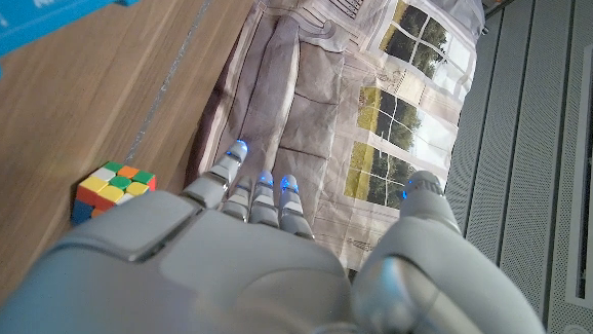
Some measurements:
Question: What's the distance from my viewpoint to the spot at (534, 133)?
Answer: 1320mm.

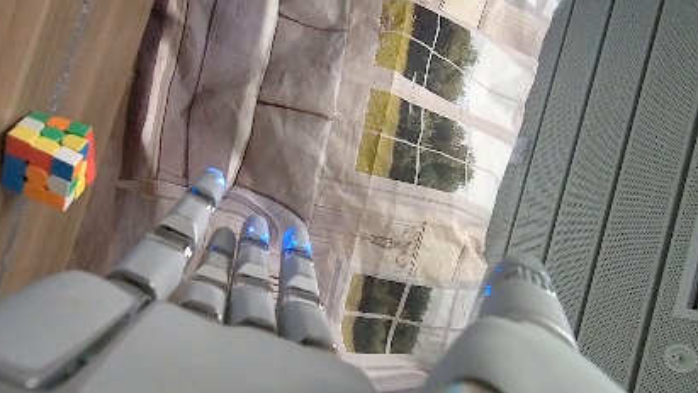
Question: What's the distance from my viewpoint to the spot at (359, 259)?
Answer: 787mm.

